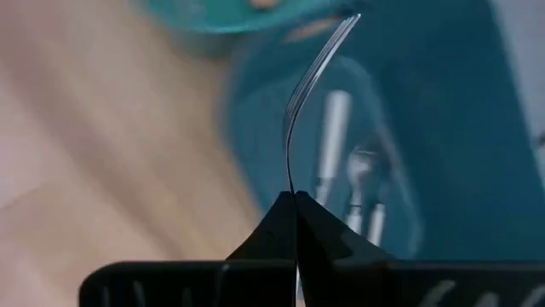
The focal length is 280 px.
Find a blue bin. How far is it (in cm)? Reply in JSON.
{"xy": [419, 64], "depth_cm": 22.1}
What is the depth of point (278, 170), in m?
0.26
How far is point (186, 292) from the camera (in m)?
0.04
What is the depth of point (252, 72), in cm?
23.9
